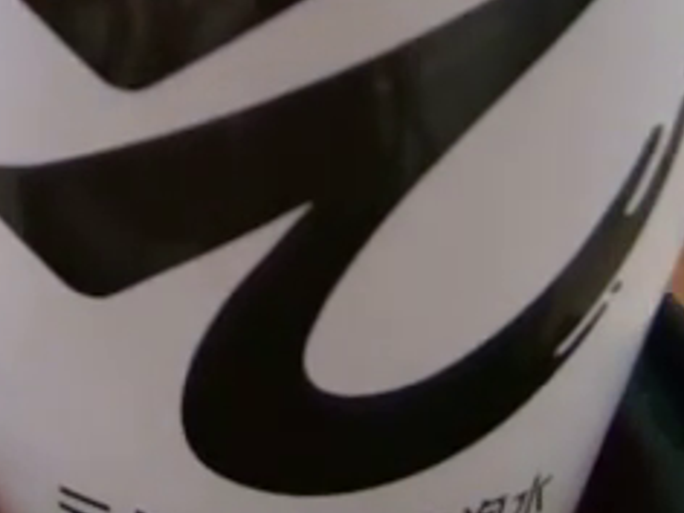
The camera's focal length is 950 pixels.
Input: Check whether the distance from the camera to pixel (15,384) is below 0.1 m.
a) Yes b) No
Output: a)
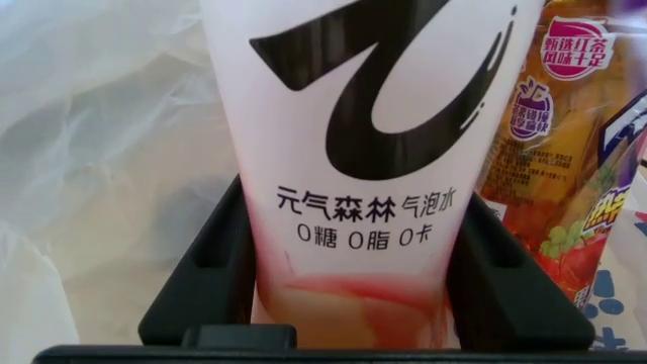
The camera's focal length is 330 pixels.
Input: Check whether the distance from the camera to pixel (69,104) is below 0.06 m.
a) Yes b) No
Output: b)
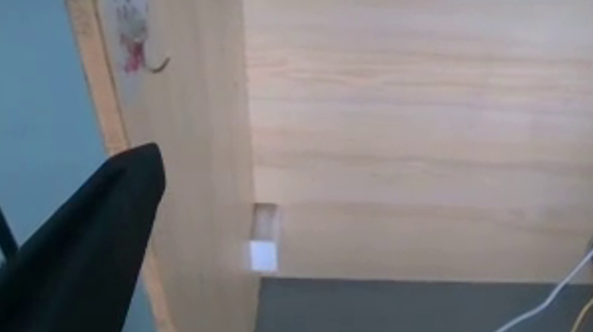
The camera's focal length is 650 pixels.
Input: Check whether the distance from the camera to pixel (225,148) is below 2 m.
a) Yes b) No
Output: a)
